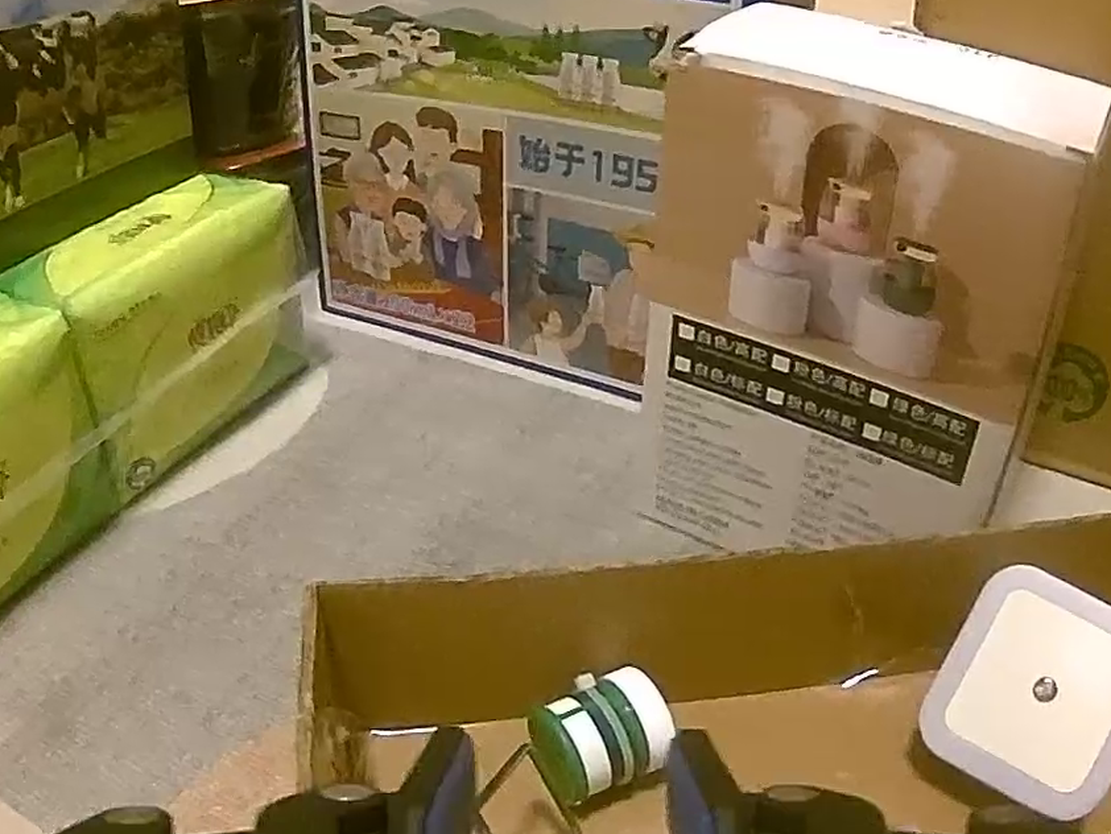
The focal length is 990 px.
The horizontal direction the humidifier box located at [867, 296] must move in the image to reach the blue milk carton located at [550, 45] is left.
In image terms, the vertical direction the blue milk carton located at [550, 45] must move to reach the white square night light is down.
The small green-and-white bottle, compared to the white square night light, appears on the left side in the image.
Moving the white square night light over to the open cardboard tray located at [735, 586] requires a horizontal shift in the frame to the left.
